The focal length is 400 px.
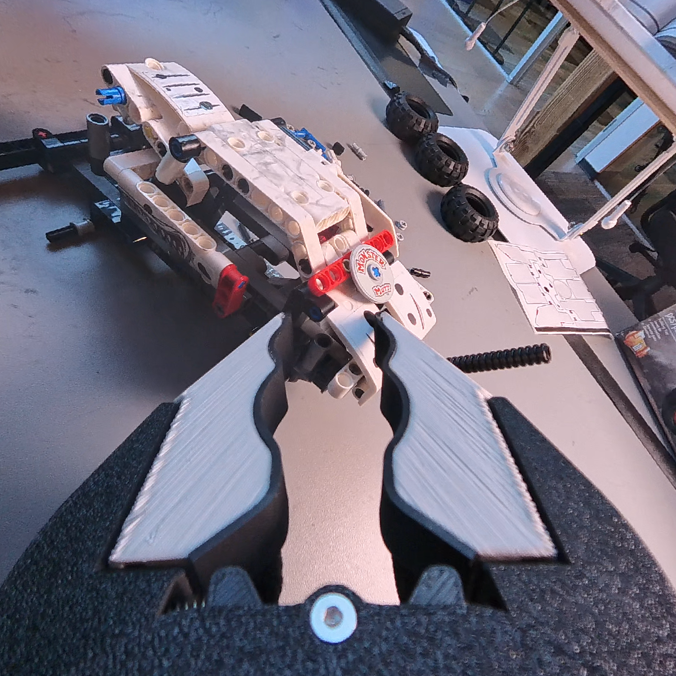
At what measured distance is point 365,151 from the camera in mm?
373

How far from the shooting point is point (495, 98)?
10.437 feet

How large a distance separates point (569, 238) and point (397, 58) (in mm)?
314

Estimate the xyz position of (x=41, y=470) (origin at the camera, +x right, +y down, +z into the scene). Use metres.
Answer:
(-0.106, 0.048, 0.142)

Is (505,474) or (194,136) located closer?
(505,474)

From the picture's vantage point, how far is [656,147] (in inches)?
125.72

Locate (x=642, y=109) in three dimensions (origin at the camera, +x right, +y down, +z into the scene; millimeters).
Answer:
(2190, -1628, 2996)

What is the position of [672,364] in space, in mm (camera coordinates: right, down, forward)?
(306, 25, 368)

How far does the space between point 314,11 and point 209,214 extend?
0.452m

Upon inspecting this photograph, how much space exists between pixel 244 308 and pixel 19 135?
158 millimetres

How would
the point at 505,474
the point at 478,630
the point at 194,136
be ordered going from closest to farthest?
the point at 478,630, the point at 505,474, the point at 194,136

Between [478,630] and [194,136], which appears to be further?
[194,136]

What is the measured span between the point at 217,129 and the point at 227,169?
1.9 cm

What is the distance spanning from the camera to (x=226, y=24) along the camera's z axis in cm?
37.3

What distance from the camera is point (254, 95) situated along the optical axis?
1.098ft

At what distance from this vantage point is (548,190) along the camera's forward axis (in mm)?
2697

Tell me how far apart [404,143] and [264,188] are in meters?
0.323

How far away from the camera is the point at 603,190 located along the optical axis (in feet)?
10.868

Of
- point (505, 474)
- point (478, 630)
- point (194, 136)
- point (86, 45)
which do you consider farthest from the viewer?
point (86, 45)

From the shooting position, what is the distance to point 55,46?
25.7 centimetres

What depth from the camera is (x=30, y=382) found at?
0.510 feet

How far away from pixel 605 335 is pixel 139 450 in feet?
1.492
